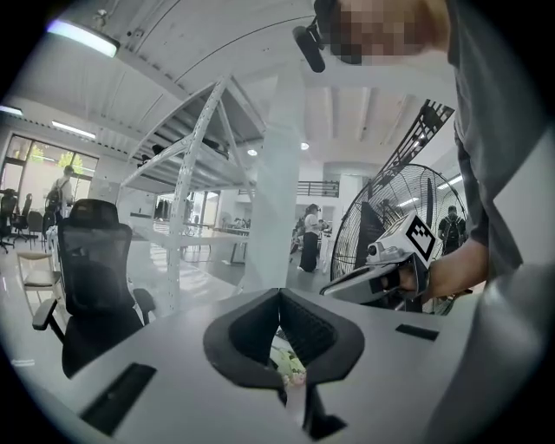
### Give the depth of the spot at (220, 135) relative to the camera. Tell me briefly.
The z-distance from the camera to the spot at (220, 135) is 97.3 cm.

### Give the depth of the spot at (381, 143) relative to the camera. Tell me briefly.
The z-distance from the camera to the spot at (381, 143) is 469.1 cm.

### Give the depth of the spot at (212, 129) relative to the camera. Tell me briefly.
The z-distance from the camera to the spot at (212, 129) is 88.5 cm.

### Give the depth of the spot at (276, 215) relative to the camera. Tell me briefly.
The z-distance from the camera to the spot at (276, 215) is 77.4 cm.

